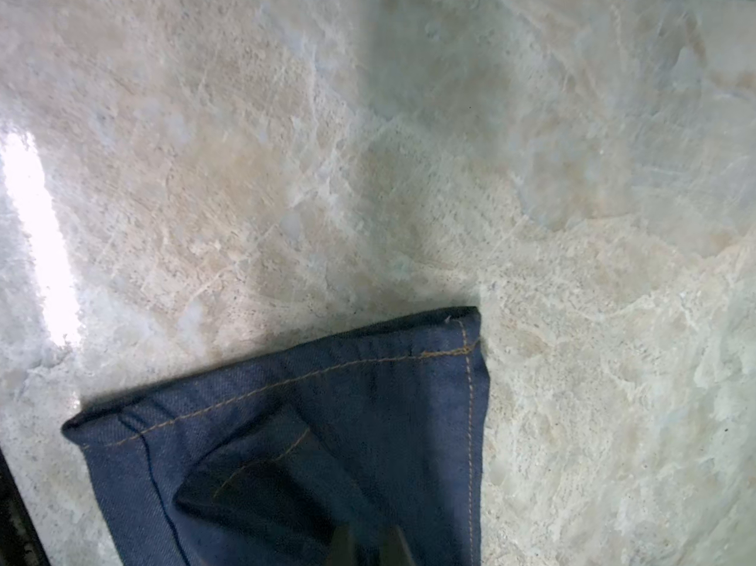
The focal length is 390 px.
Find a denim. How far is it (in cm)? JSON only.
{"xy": [305, 441], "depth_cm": 16.1}
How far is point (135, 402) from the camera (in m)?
0.138
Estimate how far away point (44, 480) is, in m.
0.141
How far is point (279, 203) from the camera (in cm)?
13.5
